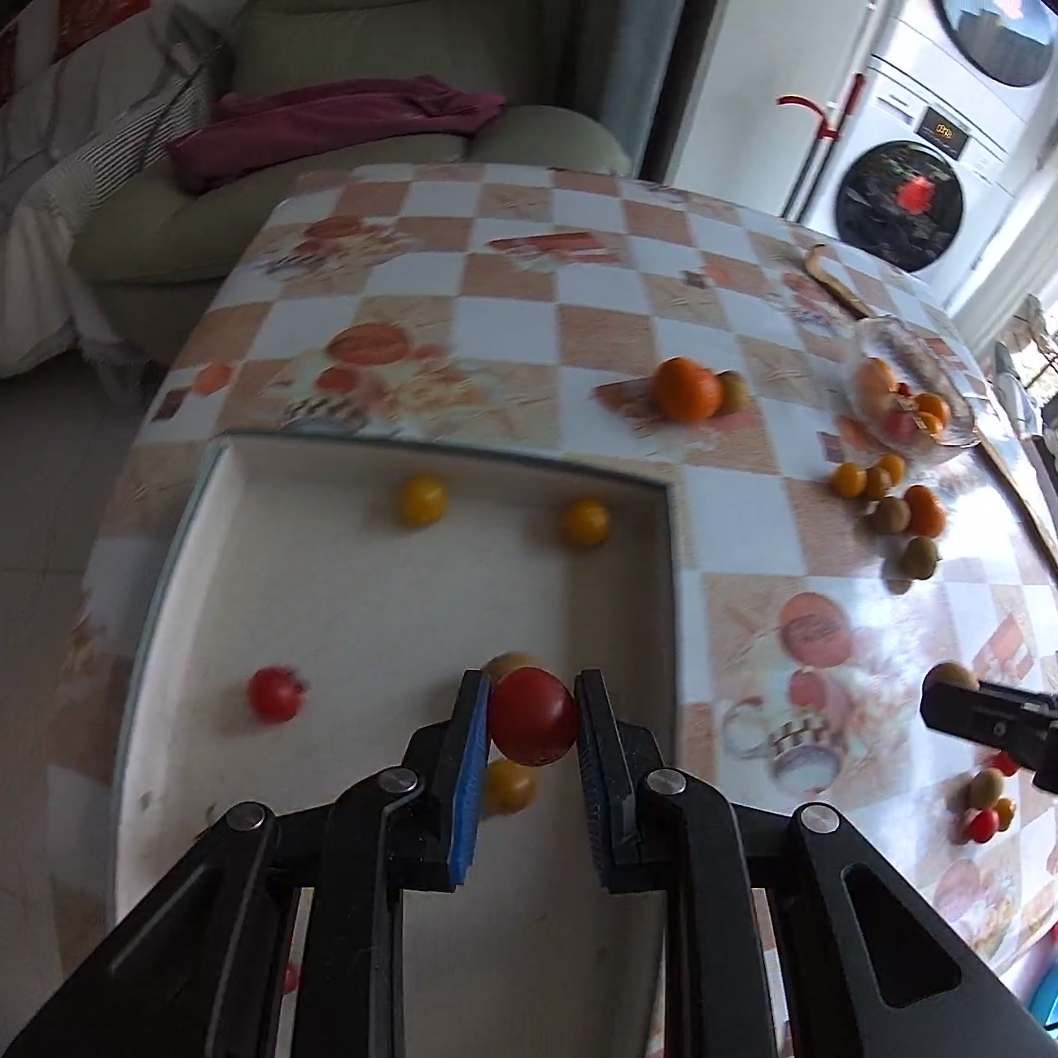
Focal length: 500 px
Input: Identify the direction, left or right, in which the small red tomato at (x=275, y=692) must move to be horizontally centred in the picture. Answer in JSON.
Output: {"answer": "right"}
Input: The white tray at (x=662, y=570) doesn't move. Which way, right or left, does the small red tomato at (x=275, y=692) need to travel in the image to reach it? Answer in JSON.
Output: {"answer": "right"}
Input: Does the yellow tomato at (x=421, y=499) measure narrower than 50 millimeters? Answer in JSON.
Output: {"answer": true}
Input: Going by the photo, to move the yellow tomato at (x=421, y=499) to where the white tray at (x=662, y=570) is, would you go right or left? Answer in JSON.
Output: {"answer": "right"}
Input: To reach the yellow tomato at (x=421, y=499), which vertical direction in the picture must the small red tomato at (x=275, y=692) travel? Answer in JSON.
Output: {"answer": "up"}
